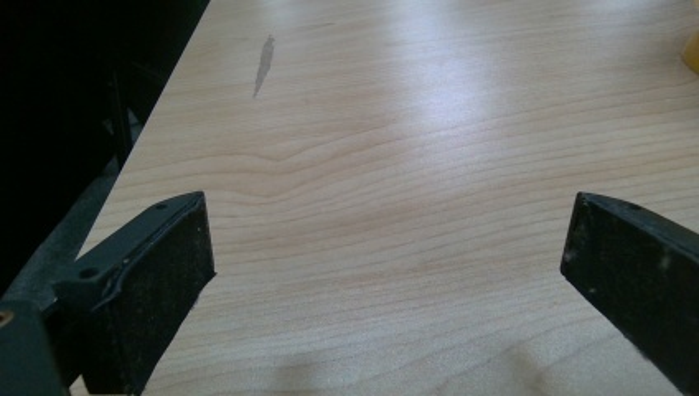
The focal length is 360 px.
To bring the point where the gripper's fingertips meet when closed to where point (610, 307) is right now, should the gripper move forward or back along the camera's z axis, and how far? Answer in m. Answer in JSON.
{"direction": "back", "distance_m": 0.039}

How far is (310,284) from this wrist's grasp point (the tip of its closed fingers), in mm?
46

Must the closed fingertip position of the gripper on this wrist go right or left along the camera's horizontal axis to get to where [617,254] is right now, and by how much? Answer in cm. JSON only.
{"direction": "right", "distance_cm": 4.3}

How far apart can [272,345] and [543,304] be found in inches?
3.72

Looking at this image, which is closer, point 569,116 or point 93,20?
point 569,116

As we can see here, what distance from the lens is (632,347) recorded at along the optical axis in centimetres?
10.8

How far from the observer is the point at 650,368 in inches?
4.09

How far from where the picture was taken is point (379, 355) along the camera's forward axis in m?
0.118

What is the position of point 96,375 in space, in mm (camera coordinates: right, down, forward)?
(-45, 32, 63)

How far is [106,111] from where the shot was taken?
1.092 meters

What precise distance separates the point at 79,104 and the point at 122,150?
0.163 m

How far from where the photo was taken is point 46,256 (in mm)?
945

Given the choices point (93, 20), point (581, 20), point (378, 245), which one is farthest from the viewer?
point (93, 20)

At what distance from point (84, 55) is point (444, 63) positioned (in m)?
1.165

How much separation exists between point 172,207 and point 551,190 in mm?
146

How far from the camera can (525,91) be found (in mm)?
202

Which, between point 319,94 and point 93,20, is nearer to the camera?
point 319,94

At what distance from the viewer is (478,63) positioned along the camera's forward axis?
0.229m

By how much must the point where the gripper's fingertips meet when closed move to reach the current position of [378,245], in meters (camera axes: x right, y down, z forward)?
(0.002, 0.013, 0.035)

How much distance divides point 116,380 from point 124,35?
4.424 ft

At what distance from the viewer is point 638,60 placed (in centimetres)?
20.6

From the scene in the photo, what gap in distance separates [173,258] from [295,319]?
6.2cm

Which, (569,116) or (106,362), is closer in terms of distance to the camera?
(106,362)

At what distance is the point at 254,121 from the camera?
0.730ft

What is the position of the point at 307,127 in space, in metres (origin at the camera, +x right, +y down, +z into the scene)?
(-0.024, -0.041, 0.210)

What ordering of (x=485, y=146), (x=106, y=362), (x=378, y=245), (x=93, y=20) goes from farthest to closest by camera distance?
(x=93, y=20) > (x=485, y=146) > (x=378, y=245) > (x=106, y=362)

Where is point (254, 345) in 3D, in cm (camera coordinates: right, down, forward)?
(-3.3, 5.3, 12.7)
